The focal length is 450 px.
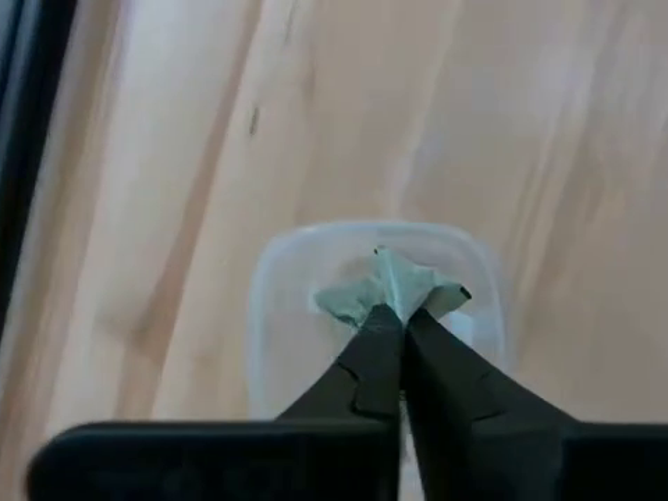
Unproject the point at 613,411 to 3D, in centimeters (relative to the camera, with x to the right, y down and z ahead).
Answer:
(11.5, 6.6, 17.6)

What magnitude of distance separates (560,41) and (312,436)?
198 millimetres

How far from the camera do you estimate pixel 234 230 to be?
0.218m

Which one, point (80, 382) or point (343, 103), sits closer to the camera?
point (343, 103)

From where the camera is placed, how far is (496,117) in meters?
0.185

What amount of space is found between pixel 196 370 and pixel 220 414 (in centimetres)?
2.4

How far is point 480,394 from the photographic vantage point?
0.063 m

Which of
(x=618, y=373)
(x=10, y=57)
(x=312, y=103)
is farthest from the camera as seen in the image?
(x=10, y=57)

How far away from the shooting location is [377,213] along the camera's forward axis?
0.655ft

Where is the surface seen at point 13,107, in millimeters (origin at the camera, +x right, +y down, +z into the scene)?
(-158, -70, 232)

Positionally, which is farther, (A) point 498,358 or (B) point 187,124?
(B) point 187,124

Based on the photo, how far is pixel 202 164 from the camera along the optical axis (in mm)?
221

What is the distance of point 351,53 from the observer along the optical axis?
0.201m

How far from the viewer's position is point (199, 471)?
36 millimetres

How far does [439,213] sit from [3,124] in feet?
0.714

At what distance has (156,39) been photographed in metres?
0.226

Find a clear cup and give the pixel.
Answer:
(280, 284)

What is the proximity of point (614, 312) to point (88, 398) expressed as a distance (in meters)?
0.257
